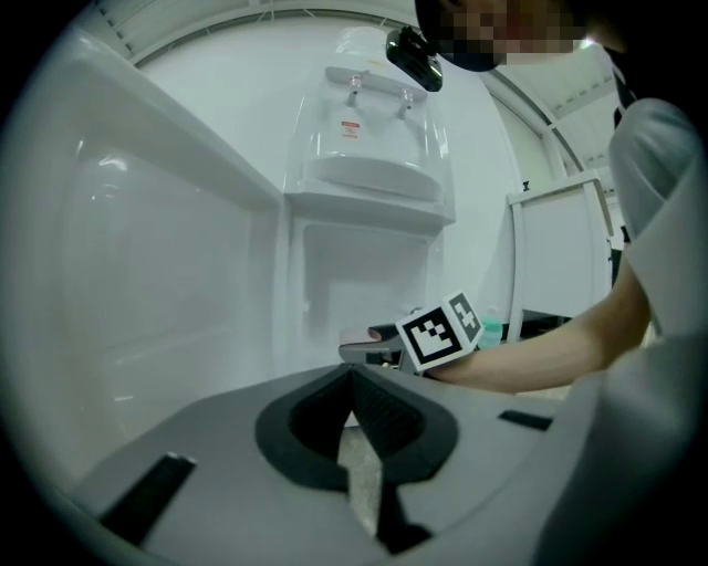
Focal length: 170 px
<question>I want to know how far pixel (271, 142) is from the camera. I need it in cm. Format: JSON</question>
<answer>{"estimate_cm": 46.8}</answer>
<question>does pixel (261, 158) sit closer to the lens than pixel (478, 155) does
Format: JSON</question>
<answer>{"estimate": true}</answer>
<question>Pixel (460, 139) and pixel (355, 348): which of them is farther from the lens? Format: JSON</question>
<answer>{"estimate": "pixel (460, 139)"}</answer>
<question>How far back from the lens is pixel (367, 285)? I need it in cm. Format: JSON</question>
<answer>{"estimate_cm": 43.4}</answer>
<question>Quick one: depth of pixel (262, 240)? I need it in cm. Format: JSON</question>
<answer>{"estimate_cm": 20.5}</answer>
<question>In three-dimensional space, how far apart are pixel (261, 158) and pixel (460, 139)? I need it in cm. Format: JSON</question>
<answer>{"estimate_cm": 89.0}</answer>
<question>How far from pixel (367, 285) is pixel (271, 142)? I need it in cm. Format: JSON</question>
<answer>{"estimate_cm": 61.9}</answer>
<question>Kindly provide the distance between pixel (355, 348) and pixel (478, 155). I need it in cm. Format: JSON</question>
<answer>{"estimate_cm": 101.7}</answer>
